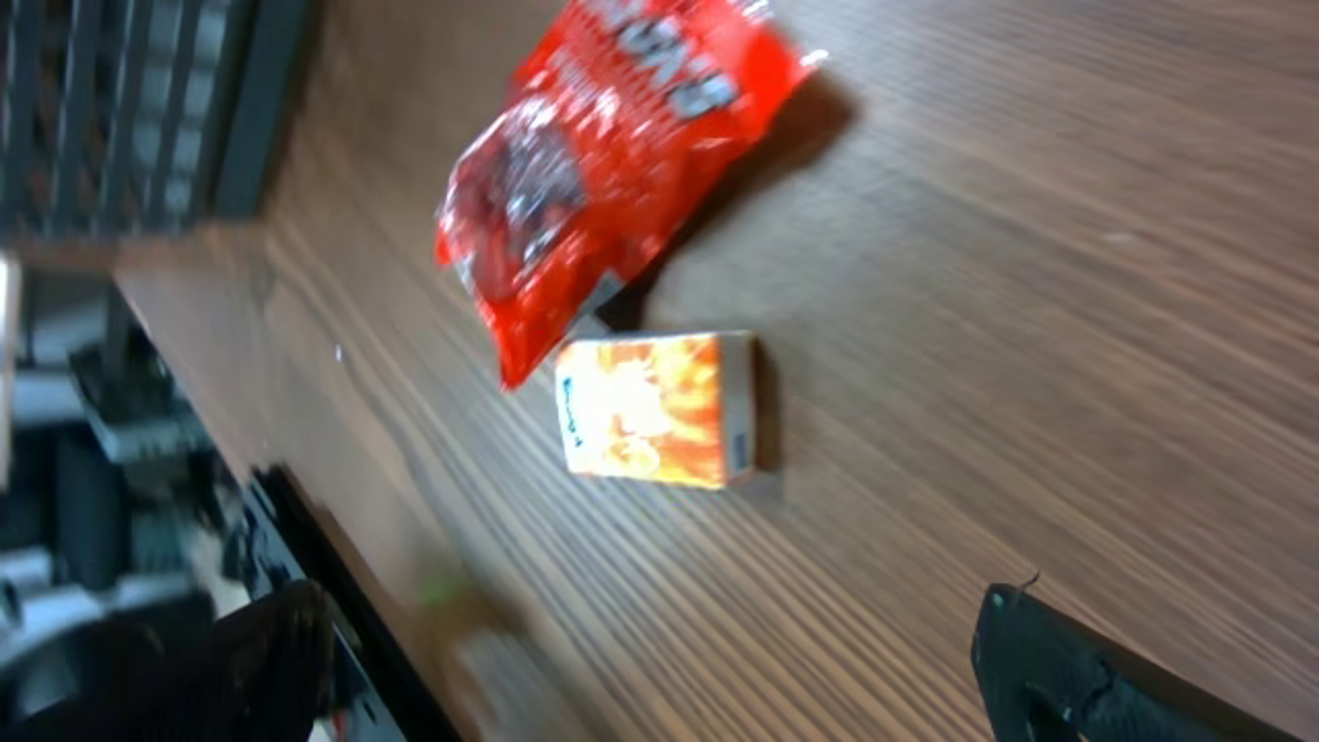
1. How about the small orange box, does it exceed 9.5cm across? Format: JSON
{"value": false}
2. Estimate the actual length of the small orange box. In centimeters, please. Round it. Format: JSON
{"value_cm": 7}
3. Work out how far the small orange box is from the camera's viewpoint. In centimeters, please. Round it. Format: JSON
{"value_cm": 23}
